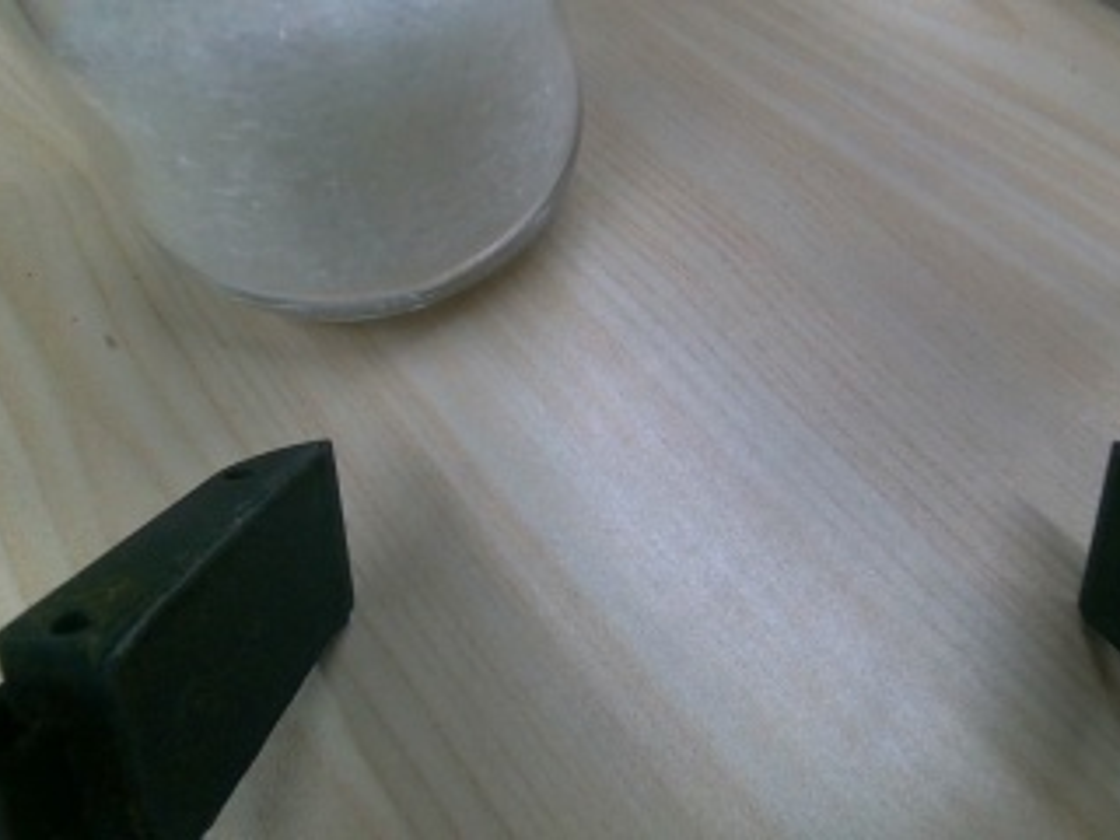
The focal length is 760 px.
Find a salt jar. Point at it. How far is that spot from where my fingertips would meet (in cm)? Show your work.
Where the fingertips would meet: pixel (706, 463), depth ≈ 11.2 cm
Salt jar: pixel (344, 131), depth ≈ 11.5 cm
Ahead = object depth - fingertip depth = 11.5 - 11.2 = 0.3 cm
Right of the fingertips ≈ -5.5 cm
Down from the fingertips ≈ -5.0 cm
Total distance = √(ahead² + right² + down²) = √(0.3² + (-5.5)² + (-5.0)²) = 7.4 cm
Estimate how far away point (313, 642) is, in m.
0.09
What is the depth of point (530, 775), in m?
0.12
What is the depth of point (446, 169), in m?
0.13
